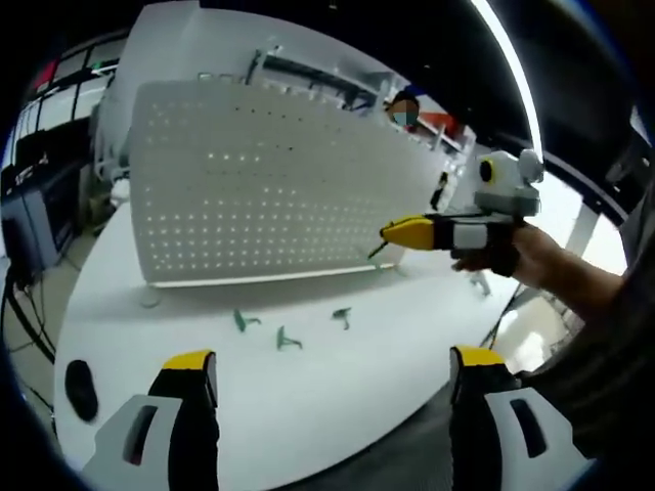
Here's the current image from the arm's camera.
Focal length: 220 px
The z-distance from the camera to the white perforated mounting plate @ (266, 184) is thirty-four centimetres.
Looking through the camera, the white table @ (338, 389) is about twenty-nine centimetres away.
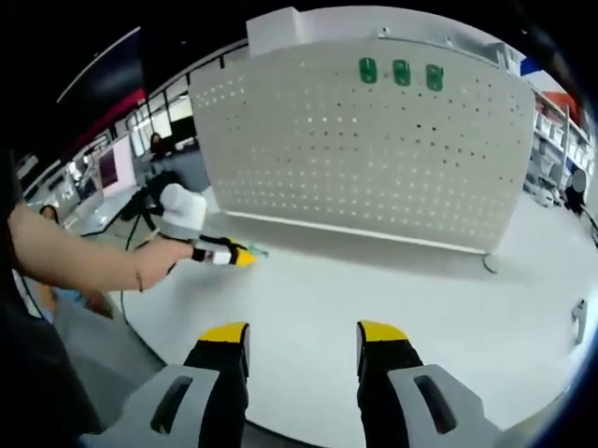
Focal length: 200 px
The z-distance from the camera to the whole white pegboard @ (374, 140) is twenty-eight centimetres.
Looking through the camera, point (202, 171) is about two hundred eight centimetres away.
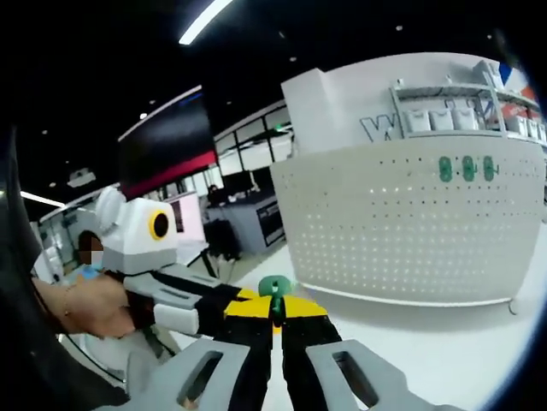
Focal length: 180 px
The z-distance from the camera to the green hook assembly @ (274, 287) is twelve centimetres.
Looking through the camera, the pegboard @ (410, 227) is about twenty-eight centimetres away.
